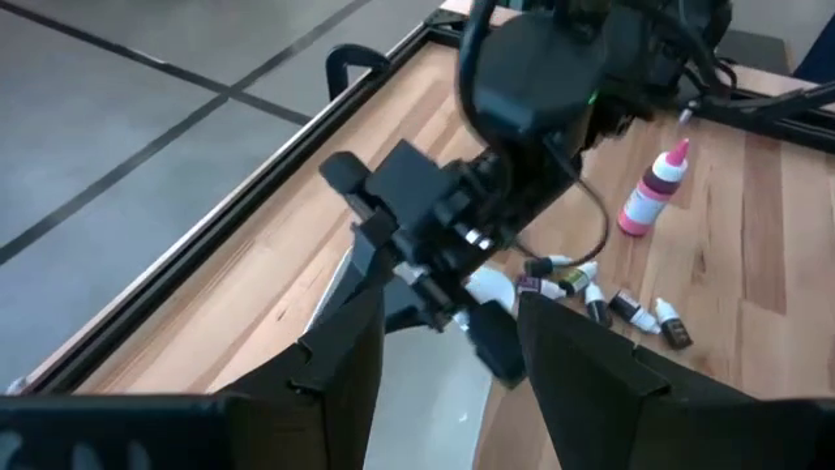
| the bottle at (659,183) tip-to-tip length | 115 mm |
| the bottle at (659,183) depth value | 416 mm |
| grip width for the bottle at (659,183) | 33 mm |
